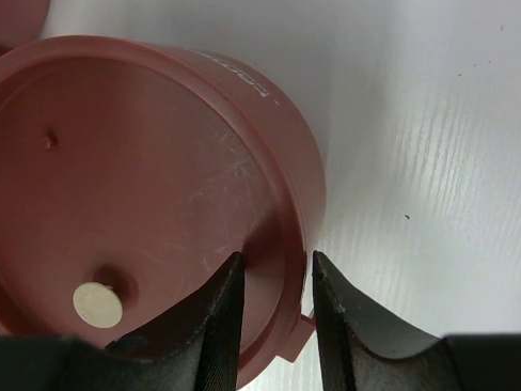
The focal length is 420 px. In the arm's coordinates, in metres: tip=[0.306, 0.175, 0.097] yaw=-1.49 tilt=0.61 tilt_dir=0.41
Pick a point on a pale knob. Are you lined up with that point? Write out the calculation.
Pale knob: at (97, 306)
Where the gripper would land, going straight down: (276, 263)
Gap right in the picture ≈ -0.070 m
Gap up in the picture ≈ -0.022 m
Picture right, in the arm's axes = (cos(yaw), sin(yaw)) = (cos(-1.49), sin(-1.49)) = (0.081, -0.997)
Picture up, in the arm's axes = (-sin(yaw), cos(yaw)) = (0.997, 0.081)
Move = gap right * picture right + gap up * picture up = -0.070 * (0.081, -0.997) + (-0.022) * (0.997, 0.081) = (-0.028, 0.068) m
New position = tip + move = (0.306, 0.175) + (-0.028, 0.068) = (0.278, 0.243) m
Length of the move = sqrt((-0.028)^2 + 0.068^2) = 0.074 m
Lined up (within 0.02 m)? 0.074 >= 0.02, so no
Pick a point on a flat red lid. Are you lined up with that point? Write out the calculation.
Flat red lid: at (136, 184)
Where the gripper would land, going straight down: (276, 263)
Gap right in the picture ≈ -0.051 m
Gap up in the picture ≈ 0.026 m
Picture right, in the arm's axes = (cos(yaw), sin(yaw)) = (cos(-1.49), sin(-1.49)) = (0.081, -0.997)
Picture up, in the arm's axes = (-sin(yaw), cos(yaw)) = (0.997, 0.081)
Move = gap right * picture right + gap up * picture up = -0.051 * (0.081, -0.997) + 0.026 * (0.997, 0.081) = (0.022, 0.053) m
New position = tip + move = (0.306, 0.175) + (0.022, 0.053) = (0.328, 0.228) m
Length of the move = sqrt(0.022^2 + 0.053^2) = 0.057 m
Lined up (within 0.02 m)? 0.057 >= 0.02, so no
